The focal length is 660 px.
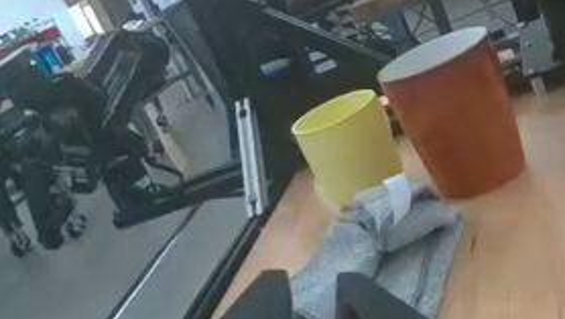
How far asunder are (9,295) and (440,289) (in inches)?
119.73

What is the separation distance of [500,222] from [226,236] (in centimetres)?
41.8

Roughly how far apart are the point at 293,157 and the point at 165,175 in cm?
23.2

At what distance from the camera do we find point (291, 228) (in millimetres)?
663

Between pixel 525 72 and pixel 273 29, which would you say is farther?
pixel 273 29

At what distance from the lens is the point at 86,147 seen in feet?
3.076

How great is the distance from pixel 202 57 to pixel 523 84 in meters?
0.375

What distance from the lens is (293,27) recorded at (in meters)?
0.779

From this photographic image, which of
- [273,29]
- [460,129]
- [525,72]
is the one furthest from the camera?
[273,29]

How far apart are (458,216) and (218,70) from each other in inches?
14.90

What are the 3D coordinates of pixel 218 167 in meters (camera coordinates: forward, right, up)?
(0.976, -0.096, -0.013)

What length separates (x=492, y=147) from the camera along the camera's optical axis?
1.768 ft

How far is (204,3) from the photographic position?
77.1 centimetres

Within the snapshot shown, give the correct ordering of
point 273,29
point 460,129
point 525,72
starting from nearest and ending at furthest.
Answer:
point 460,129 < point 525,72 < point 273,29

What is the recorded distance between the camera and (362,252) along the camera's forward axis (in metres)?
0.482

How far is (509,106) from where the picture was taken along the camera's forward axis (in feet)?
1.815

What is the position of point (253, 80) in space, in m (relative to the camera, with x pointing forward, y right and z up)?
(0.800, -0.037, 0.095)

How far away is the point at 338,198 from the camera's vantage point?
0.641 m

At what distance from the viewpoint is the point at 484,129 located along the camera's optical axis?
0.534m

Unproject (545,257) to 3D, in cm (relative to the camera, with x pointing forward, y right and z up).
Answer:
(42.6, 16.9, -6.3)

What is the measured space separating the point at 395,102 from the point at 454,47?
0.217 ft
